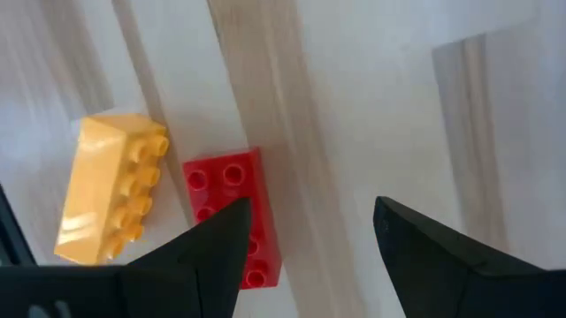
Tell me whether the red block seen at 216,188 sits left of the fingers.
yep
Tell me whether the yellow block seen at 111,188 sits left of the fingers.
yep
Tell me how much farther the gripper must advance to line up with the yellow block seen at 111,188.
0.2 inches ahead.
